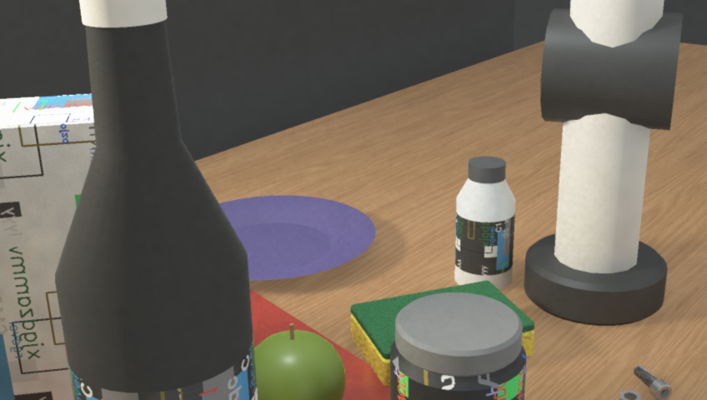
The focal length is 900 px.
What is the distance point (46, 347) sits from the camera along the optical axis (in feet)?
1.599

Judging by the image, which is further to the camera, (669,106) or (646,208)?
(646,208)

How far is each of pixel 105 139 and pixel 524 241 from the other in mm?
562

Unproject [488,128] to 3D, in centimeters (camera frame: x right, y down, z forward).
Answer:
(17.4, -9.2, 116.0)

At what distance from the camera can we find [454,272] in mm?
772

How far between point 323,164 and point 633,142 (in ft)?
1.507

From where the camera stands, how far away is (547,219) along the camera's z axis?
87.5 cm

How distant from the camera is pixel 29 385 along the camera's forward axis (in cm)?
49.4

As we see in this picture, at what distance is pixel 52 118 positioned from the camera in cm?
45.3

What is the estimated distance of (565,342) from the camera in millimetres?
659

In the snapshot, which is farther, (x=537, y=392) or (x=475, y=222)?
(x=475, y=222)

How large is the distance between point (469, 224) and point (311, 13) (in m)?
0.734

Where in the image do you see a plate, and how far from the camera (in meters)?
(298, 234), 0.841 meters

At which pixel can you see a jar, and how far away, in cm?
(458, 350), 44.5 cm

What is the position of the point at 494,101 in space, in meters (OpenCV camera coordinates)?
(0.202, -0.141, 1.283)

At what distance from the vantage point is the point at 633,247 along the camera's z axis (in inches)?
27.03

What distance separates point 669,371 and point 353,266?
28.1 cm

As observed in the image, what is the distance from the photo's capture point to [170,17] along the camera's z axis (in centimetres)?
116.4
